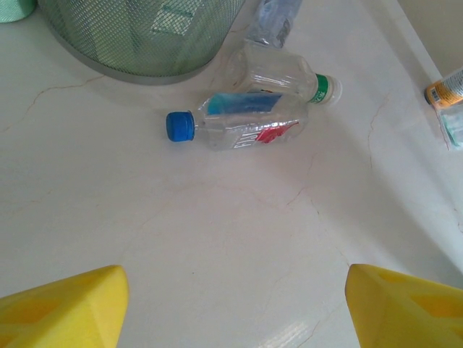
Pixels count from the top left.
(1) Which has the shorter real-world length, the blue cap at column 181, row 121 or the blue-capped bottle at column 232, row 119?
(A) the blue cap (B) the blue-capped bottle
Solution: A
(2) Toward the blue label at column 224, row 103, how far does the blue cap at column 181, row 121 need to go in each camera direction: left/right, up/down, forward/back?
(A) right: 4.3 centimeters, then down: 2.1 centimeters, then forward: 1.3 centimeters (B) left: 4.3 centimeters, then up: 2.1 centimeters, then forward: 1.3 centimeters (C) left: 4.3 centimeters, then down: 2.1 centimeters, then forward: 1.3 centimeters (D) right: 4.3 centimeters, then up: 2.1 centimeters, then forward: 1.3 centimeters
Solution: D
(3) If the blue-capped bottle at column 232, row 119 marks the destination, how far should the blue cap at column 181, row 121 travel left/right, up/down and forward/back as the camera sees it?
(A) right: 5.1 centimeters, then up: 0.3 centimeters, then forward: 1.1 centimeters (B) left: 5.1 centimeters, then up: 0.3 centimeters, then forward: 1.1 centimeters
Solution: A
